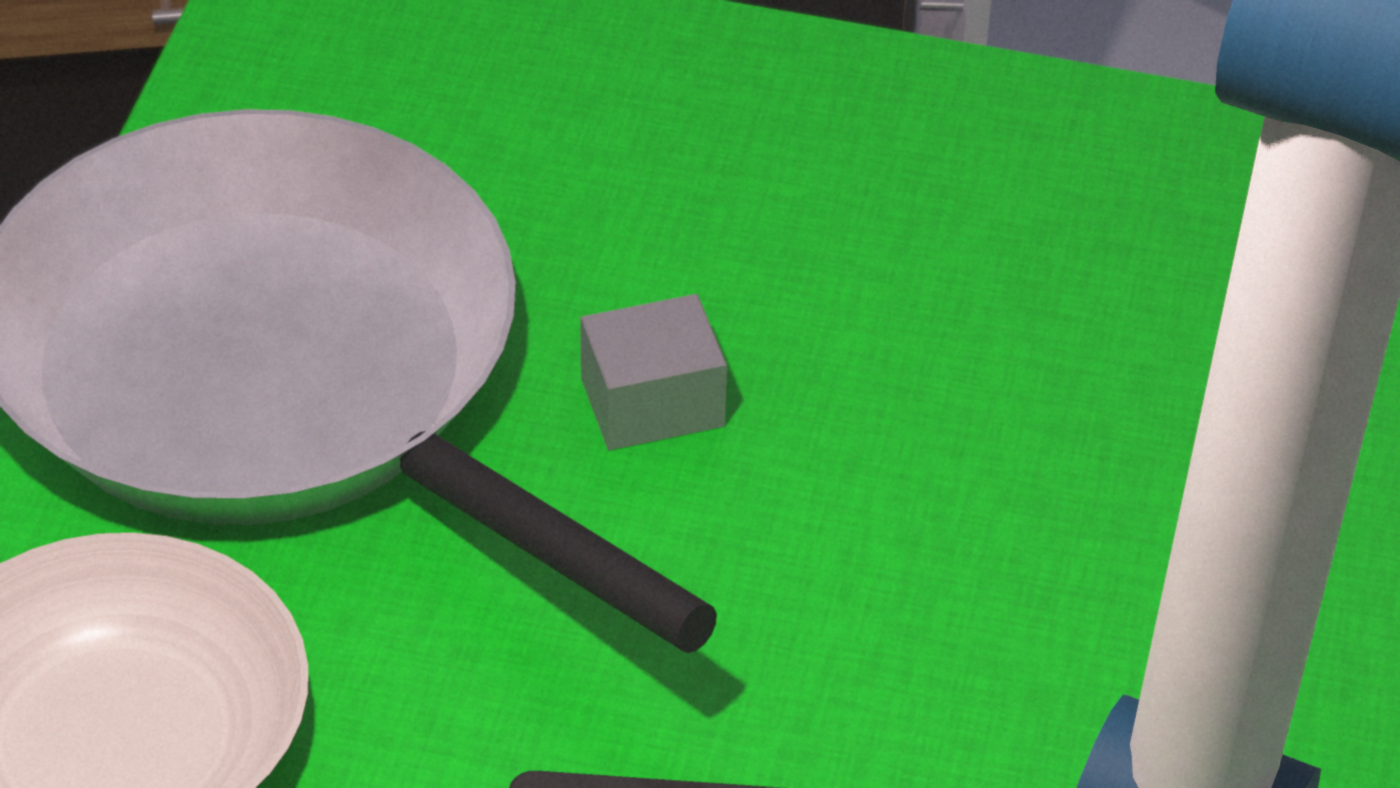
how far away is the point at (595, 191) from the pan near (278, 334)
17 centimeters
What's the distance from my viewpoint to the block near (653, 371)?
156 centimeters
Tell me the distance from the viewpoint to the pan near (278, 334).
162 centimeters
